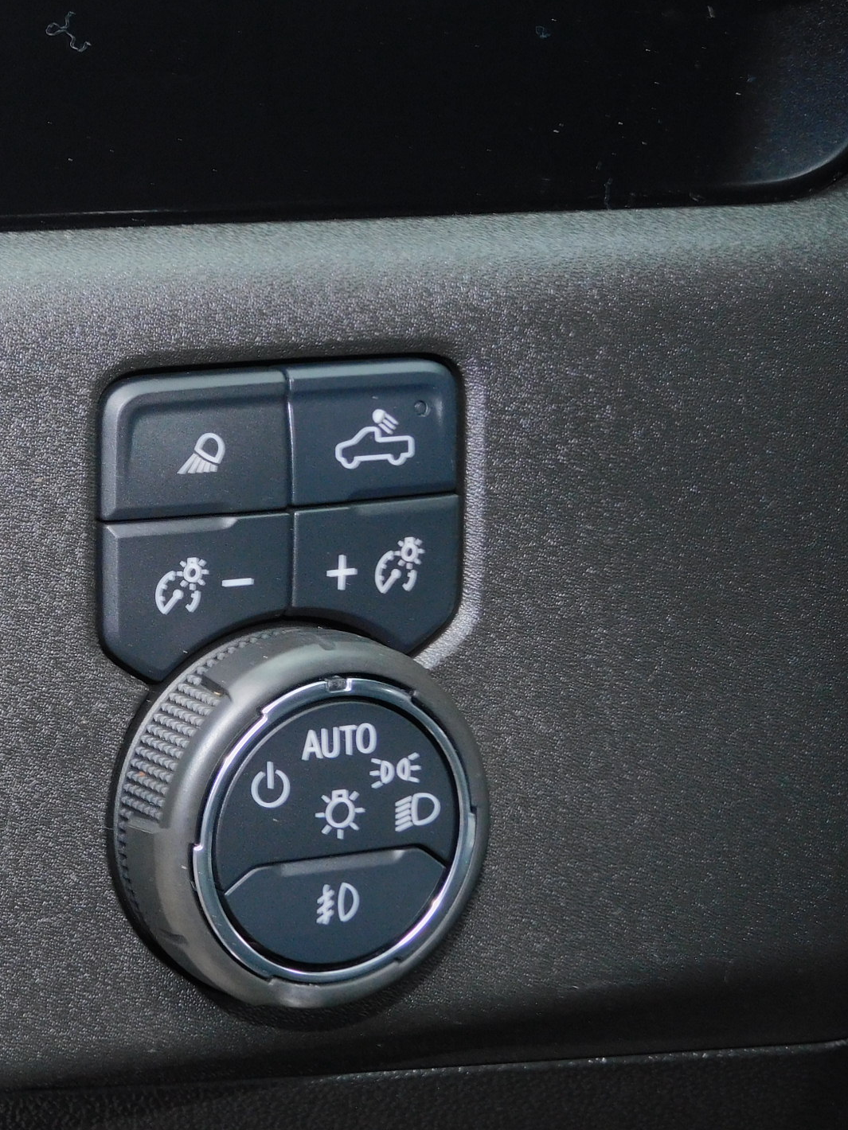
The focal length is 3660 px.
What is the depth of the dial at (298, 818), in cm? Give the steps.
Opposite edges: (298, 625), (298, 1007)
Physical size: about 4.6 cm
Size in the image = 1007 - 625 = 382 px
Distance = focal length * physical size / size in the image = 3660 * 4.6 / 382 = 44.1 cm
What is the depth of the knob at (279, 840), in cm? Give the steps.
Opposite edges: (300, 624), (300, 1008)
Physical size: about 4.6 cm
Size in the image = 1008 - 624 = 384 px
Distance = focal length * physical size / size in the image = 3660 * 4.6 / 384 = 43.8 cm
